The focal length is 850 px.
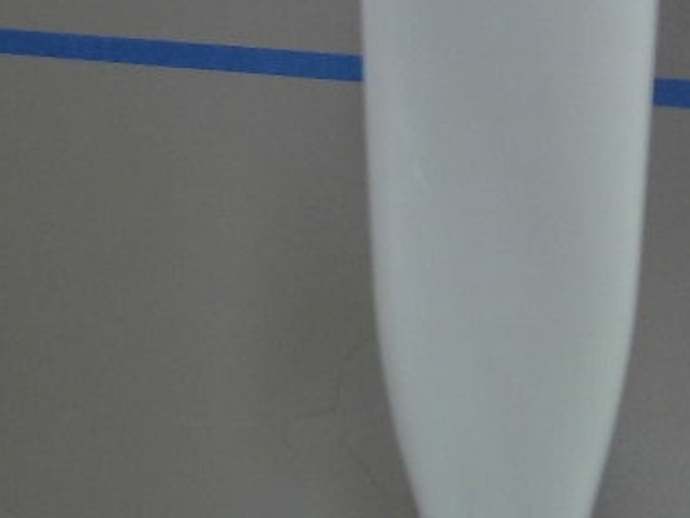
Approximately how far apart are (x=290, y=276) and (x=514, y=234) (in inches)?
7.62

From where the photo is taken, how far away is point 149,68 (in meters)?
0.345

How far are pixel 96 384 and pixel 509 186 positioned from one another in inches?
10.04

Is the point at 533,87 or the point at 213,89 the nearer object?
the point at 533,87

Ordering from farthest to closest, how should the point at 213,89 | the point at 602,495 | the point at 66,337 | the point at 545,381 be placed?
the point at 66,337 → the point at 213,89 → the point at 602,495 → the point at 545,381

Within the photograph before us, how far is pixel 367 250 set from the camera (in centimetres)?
32.3

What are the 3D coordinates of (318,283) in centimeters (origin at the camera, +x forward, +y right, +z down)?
(33.4, -1.0, 1.0)

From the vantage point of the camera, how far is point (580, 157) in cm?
15.4

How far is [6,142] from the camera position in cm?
36.3

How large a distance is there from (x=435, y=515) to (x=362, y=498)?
191mm

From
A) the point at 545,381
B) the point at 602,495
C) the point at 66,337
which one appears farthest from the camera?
the point at 66,337

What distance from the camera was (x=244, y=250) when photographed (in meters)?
0.341

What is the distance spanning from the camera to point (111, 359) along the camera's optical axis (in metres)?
0.358

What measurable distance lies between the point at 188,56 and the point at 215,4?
0.023 metres

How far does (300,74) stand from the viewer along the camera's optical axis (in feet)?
1.079

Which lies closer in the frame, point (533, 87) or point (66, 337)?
point (533, 87)

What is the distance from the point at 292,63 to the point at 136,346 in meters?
0.130

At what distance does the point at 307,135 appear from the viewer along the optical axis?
0.331 meters

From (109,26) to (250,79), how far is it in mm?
63

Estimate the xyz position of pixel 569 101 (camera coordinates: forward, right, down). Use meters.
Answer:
(0.154, 0.042, -0.029)

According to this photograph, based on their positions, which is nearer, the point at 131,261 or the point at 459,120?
the point at 459,120

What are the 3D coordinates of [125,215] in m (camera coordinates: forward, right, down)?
(0.352, -0.088, -0.018)

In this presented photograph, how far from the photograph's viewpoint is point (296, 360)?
13.31 inches
